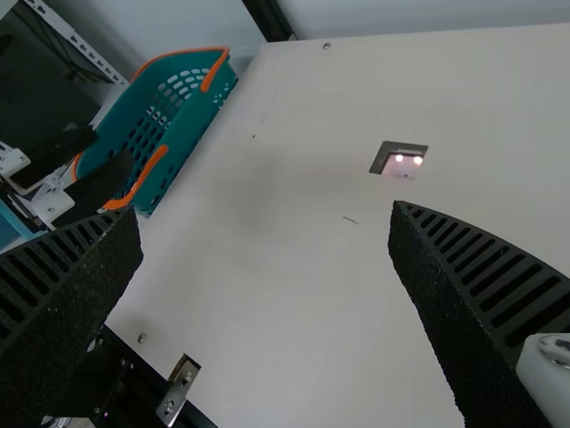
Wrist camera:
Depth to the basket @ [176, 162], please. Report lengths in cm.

about 68.2 cm

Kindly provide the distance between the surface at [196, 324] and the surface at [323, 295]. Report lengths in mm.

about 185 mm

